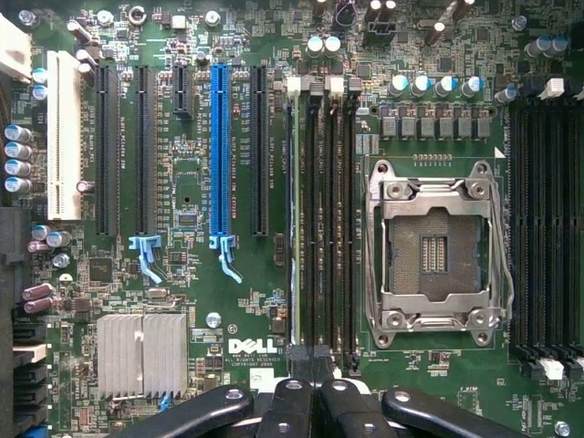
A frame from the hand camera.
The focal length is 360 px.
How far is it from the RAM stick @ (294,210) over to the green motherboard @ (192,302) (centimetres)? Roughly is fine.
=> about 8 centimetres
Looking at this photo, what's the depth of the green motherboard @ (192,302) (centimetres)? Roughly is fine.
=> about 20 centimetres
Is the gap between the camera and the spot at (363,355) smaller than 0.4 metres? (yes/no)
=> yes
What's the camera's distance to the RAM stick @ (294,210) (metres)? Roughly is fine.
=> about 0.20 metres
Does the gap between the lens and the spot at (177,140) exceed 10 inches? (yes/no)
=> no
